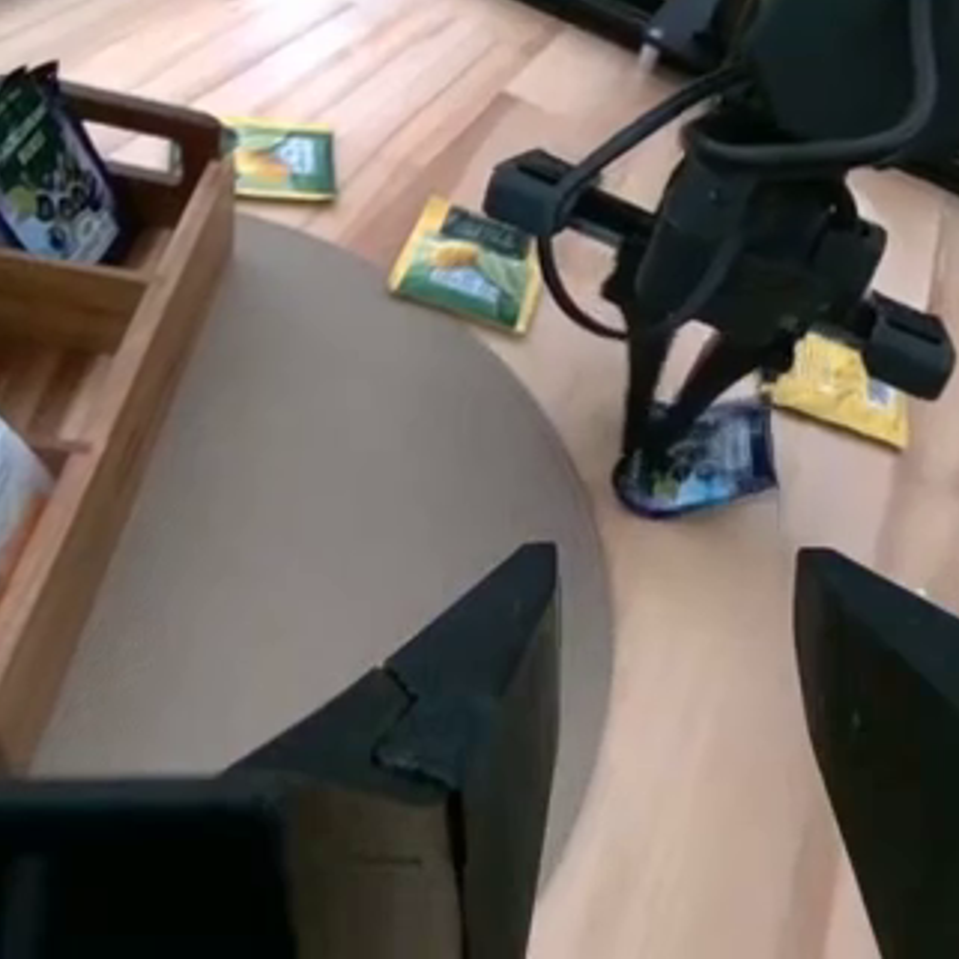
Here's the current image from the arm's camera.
The side of the gripper that the wooden tray at [91, 476] is on is the left.
